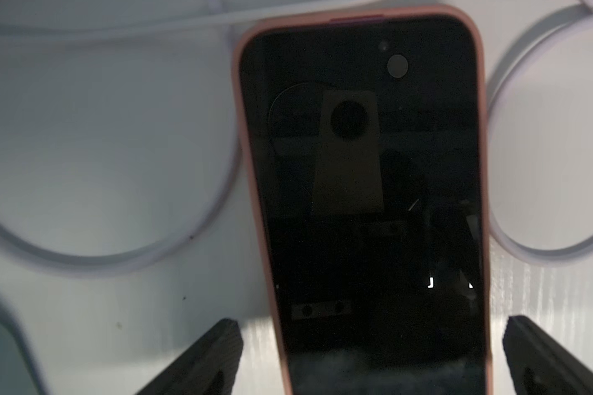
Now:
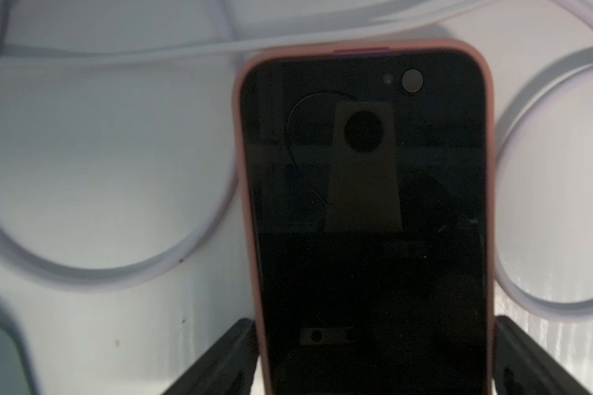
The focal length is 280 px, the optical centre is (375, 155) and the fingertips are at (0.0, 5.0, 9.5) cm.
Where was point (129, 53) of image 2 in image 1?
[116, 30]
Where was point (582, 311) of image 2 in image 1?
[563, 257]
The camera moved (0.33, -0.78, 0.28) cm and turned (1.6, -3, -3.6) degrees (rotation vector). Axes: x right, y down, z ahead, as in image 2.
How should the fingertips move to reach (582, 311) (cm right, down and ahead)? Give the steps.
Same point in image 1: (563, 257)
Lens distortion: small, but non-square pixels can throw off triangulation
Estimated depth ≈ 9.7 cm
Right of the camera ≈ 7.2 cm
Down from the camera ≈ 5.1 cm
From the fingertips = (right, down, depth) − fingertips = (7.2, 5.1, 9.7) − (0.0, 5.0, 9.5) = (7.2, 0.1, 0.2) cm
Would the fingertips close on that exact spot? no
